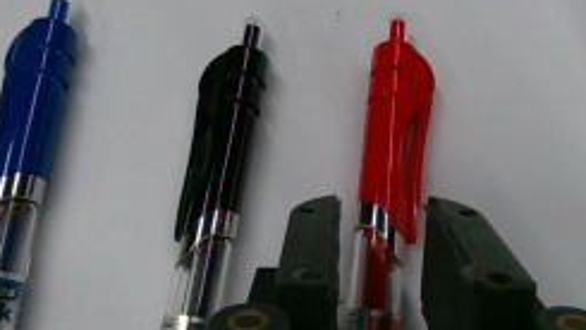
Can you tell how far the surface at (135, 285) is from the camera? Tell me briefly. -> 120 mm from the camera.
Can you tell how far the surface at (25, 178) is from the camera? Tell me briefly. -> 125 mm from the camera.
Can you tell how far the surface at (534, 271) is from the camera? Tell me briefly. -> 115 mm from the camera.
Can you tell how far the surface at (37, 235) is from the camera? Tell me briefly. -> 127 mm from the camera.
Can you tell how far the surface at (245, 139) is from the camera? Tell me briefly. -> 126 mm from the camera.
